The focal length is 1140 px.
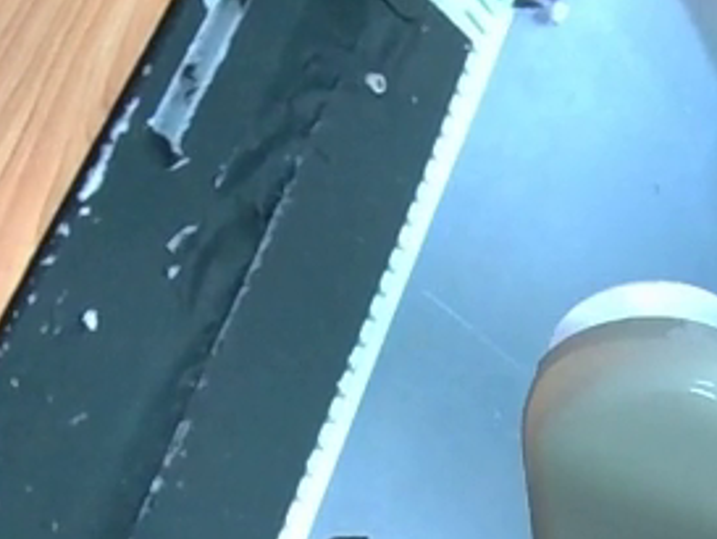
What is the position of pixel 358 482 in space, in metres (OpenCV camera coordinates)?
(0.000, 0.082, 0.441)

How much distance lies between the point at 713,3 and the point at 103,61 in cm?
39.7

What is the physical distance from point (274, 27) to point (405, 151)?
0.070m

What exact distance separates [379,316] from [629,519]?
334 millimetres

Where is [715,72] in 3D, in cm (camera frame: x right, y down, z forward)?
(20.7, -11.6, 65.3)

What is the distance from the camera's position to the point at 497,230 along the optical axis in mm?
509

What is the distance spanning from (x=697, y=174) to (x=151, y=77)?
34.7 centimetres

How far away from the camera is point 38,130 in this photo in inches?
14.58

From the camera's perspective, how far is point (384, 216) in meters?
0.457

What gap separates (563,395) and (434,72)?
1.227ft

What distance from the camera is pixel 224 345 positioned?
1.320ft

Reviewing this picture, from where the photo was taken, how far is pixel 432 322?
47.6cm

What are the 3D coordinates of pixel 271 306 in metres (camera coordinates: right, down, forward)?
(-0.029, 0.014, 0.416)

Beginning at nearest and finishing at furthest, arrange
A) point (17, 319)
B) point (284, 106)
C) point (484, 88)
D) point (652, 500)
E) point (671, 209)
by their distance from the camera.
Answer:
1. point (652, 500)
2. point (17, 319)
3. point (284, 106)
4. point (484, 88)
5. point (671, 209)

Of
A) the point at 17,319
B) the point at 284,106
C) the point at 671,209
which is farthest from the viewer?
the point at 671,209

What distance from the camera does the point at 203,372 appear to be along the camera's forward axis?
0.396m

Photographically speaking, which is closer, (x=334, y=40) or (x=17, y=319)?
(x=17, y=319)

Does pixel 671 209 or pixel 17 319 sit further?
pixel 671 209

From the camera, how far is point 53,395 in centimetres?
36.3

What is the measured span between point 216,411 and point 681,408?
0.295m

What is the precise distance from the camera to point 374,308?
45.0 centimetres

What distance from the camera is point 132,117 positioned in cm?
39.0

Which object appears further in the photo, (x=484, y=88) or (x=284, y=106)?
(x=484, y=88)
